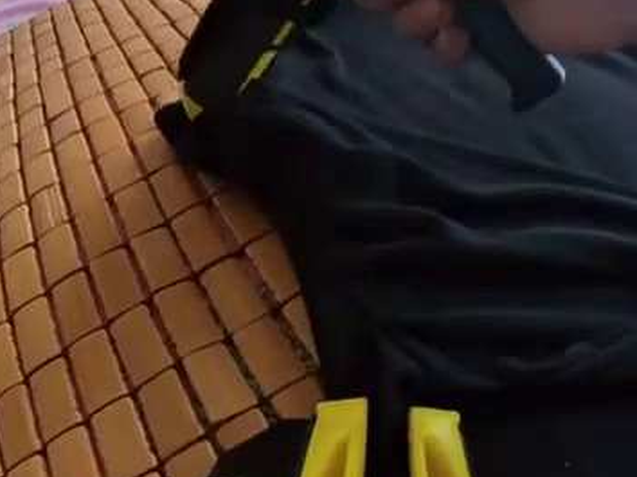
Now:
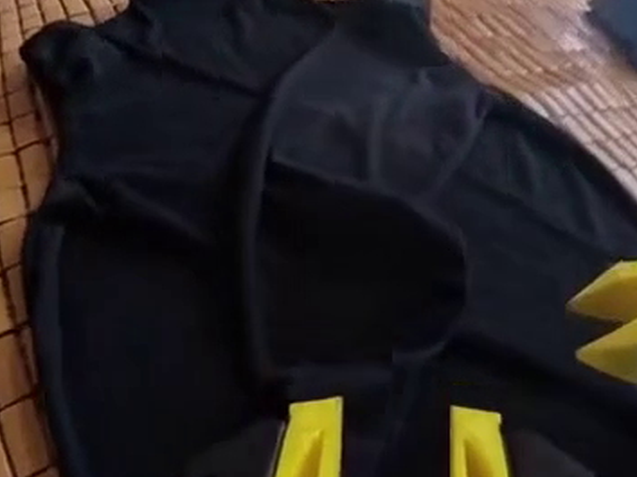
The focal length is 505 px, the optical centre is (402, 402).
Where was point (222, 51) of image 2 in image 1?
[448, 97]
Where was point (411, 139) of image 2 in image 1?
out of view
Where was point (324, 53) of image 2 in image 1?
[578, 96]
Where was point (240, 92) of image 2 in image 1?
[514, 169]
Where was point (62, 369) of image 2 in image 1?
out of view
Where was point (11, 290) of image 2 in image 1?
out of view
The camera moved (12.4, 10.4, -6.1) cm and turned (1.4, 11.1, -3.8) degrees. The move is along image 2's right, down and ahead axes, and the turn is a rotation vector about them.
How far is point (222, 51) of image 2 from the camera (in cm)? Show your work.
Same point in image 1: (448, 97)
Lens distortion: too large to triangulate
Depth by eye ≈ 31.5 cm
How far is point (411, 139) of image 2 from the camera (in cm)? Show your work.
Same point in image 1: out of view, so can't triangulate
Depth by eye ≈ 29.4 cm
